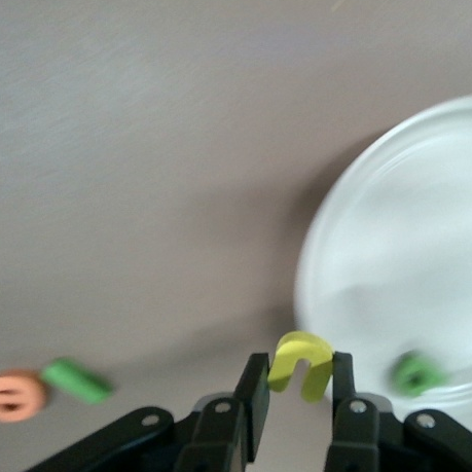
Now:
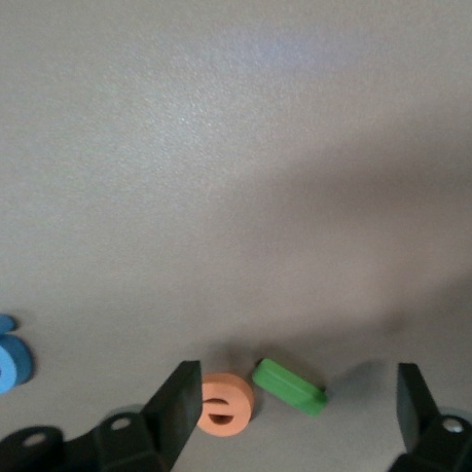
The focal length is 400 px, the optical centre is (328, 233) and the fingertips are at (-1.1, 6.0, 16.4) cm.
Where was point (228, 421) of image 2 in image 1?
[17, 409]
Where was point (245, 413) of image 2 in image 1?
[32, 403]
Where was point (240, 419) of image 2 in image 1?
[27, 407]
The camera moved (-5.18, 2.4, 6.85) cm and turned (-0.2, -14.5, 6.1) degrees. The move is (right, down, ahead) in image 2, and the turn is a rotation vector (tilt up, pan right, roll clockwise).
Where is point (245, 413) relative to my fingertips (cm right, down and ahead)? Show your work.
Match in image 1: (32, 403)
Lens distortion: small
Without the rotation = (32, 403) rotated by (0.2, 14.5, -6.1) degrees = (183, 401)
Disparity in x = 183 - 245 = -62 px
Pixels from centre = 183 - 328 = -145 px
Depth = (focal length × move right - pixels from centre × move ahead) / disparity = (400 × (-5.18) - (-145) × 6.85) / (-62) = (-2072 - (-993.25)) / (-62) = -1078.75 / (-62) = 17.4 cm
Right of the camera ≈ -3.7 cm
Down from the camera ≈ 8.0 cm
From the fingertips = (right, down, depth) - fingertips = (-3.7, 8.0, 17.4) - (-1.1, 6.0, 16.4) = (-2.6, 2.0, 1.0) cm
Between the fingers? no
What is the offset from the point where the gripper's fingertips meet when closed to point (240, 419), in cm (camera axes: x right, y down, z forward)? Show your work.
Match in image 1: (27, 407)
Lens distortion: small
Without the rotation = (27, 407) rotated by (0.2, 14.5, -6.1) degrees = (179, 405)
Disparity in x = 179 - 240 = -61 px
Pixels from centre = 179 - 328 = -149 px
Depth = (focal length × move right - pixels from centre × move ahead) / disparity = (400 × (-5.18) - (-149) × 6.85) / (-61) = (-2072 - (-1020.65)) / (-61) = -1051.35 / (-61) = 17.2 cm
Right of the camera = (x - centre x) × depth / focal length = (240 - 328) × 17.2 / 400 = -3.8 cm
Down from the camera = (y - centre y) × depth / focal length = (419 - 233) × 17.2 / 400 = 8.0 cm
From the fingertips = (right, down, depth) - fingertips = (-3.8, 8.0, 17.2) - (-1.1, 6.0, 16.4) = (-2.7, 2.0, 0.8) cm
Between the fingers? no
